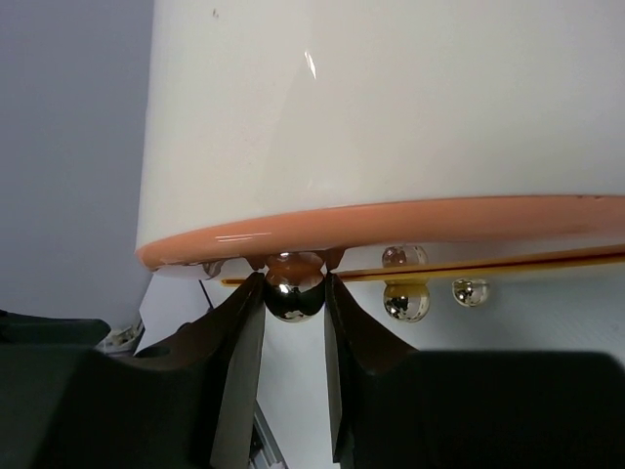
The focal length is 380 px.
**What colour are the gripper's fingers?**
Black

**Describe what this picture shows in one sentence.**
A close-up of a black two-fingered gripper closed around a shiny metal ball or knob, just under the orange-brown edge of a large white surface, with more shiny round pieces to the right.

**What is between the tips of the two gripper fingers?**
A shiny round metal knob or ball

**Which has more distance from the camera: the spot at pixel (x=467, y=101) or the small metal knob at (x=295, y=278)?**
The small metal knob at (x=295, y=278)

